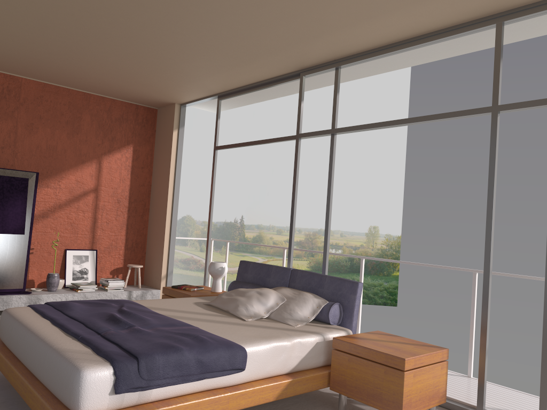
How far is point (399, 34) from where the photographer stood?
168 inches

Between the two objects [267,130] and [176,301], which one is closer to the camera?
[176,301]

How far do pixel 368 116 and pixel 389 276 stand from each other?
8.36 m

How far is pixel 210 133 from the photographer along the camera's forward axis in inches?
958

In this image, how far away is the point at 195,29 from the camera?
4.45 metres

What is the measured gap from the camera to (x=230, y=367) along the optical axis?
2.98 meters

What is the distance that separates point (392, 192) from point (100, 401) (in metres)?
23.2

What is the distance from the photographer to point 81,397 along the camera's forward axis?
2440 millimetres

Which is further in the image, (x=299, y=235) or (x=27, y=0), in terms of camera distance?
(x=299, y=235)

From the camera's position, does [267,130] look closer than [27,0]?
No

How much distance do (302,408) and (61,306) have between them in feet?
6.79

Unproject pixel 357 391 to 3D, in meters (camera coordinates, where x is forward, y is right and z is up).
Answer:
(3.34, 0.59, -1.32)

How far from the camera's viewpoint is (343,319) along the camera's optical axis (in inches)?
160

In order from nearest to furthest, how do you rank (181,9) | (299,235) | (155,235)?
1. (181,9)
2. (155,235)
3. (299,235)

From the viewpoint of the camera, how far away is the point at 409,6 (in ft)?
12.2

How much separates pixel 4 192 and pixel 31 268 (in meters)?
1.19

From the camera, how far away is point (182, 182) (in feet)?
79.3

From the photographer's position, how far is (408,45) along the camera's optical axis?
4.34m

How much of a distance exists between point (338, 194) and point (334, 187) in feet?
1.38

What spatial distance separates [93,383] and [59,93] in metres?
5.42

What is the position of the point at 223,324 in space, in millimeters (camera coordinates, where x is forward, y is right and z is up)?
(3716, -392, -936)

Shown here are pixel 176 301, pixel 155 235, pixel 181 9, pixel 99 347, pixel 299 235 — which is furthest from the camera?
pixel 299 235

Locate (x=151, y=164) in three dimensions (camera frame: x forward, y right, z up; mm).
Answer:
(7731, -1983, 658)
